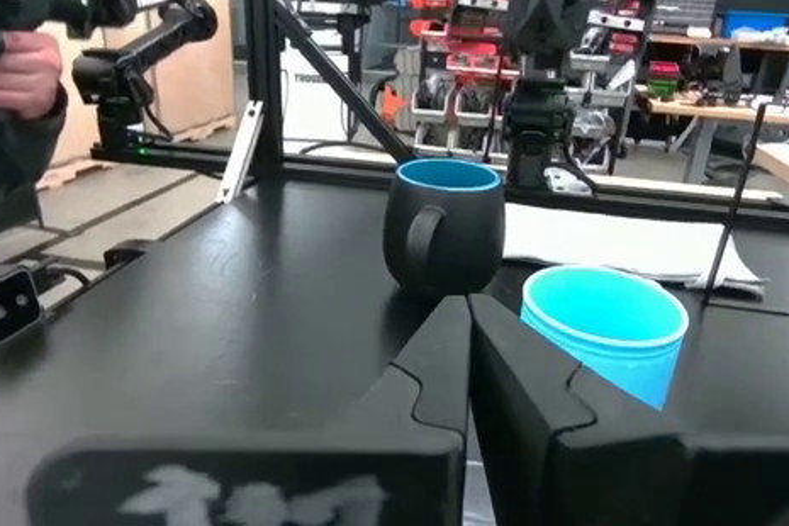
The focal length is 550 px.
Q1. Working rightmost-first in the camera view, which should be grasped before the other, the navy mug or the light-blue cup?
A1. the light-blue cup

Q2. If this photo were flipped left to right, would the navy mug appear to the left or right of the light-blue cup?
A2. right

